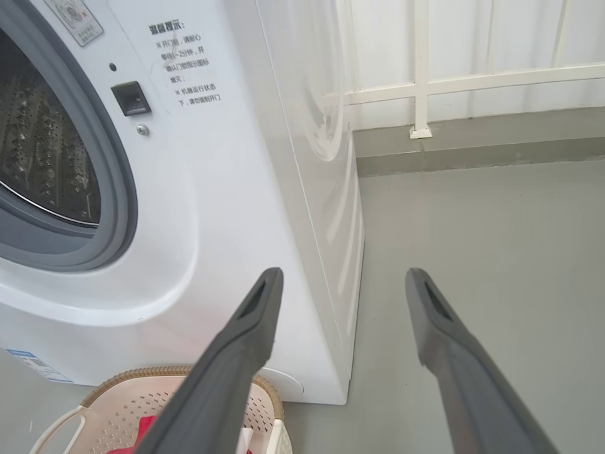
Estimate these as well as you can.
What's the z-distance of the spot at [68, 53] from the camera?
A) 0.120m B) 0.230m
B) 0.230m
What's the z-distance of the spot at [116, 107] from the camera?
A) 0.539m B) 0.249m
B) 0.249m
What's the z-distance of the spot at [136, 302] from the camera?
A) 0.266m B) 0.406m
B) 0.406m
